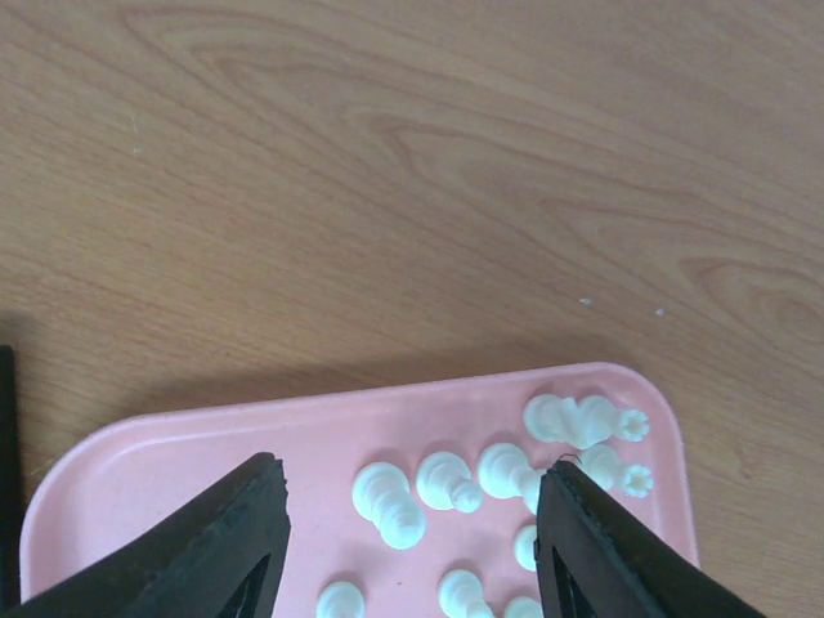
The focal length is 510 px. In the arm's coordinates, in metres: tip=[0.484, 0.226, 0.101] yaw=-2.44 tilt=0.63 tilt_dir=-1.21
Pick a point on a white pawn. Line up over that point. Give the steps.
White pawn: at (381, 498)
Going straight down, the gripper lands at: (362, 438)
Offset right in the picture ≈ 0.007 m
Offset up in the picture ≈ -0.020 m
Picture right, in the arm's axes = (cos(yaw), sin(yaw)) = (cos(-2.44), sin(-2.44)) = (-0.764, -0.645)
Picture up, in the arm's axes = (-sin(yaw), cos(yaw)) = (0.645, -0.764)
Move = offset right × picture right + offset up × picture up = 0.007 × (-0.764, -0.645) + (-0.020) × (0.645, -0.764) = (-0.018, 0.011) m
New position = tip + move = (0.484, 0.226) + (-0.018, 0.011) = (0.466, 0.237) m
Length of the move = √((-0.018)² + 0.011²) = 0.021 m
Lined up before moving (within 0.02 m)? 0.021 ≥ 0.02, so no
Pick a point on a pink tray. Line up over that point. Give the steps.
Pink tray: at (147, 464)
Going straight down, the gripper lands at: (362, 438)
Offset right in the picture ≈ -0.068 m
Offset up in the picture ≈ -0.006 m
Picture right, in the arm's axes = (cos(yaw), sin(yaw)) = (cos(-2.44), sin(-2.44)) = (-0.764, -0.645)
Picture up, in the arm's axes = (-sin(yaw), cos(yaw)) = (0.645, -0.764)
Move = offset right × picture right + offset up × picture up = -0.068 × (-0.764, -0.645) + (-0.006) × (0.645, -0.764) = (0.048, 0.048) m
New position = tip + move = (0.484, 0.226) + (0.048, 0.048) = (0.532, 0.274) m
Length of the move = √(0.048² + 0.048²) = 0.068 m
Lined up before moving (within 0.02 m)? 0.068 ≥ 0.02, so no
